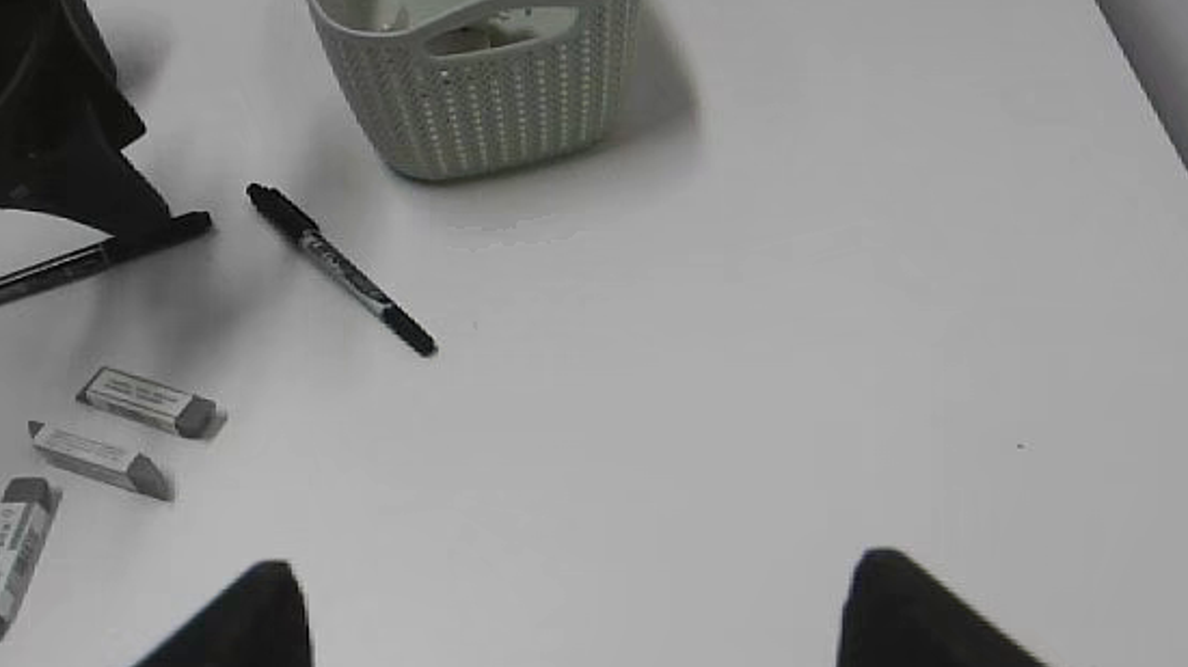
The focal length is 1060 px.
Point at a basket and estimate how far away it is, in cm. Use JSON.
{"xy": [478, 50], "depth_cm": 47.8}
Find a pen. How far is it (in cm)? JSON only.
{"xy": [286, 216], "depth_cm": 50.0}
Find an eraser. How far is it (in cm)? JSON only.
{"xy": [150, 402], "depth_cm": 43.2}
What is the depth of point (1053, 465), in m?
0.40
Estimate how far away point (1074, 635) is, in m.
0.36
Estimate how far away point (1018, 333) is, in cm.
44.0
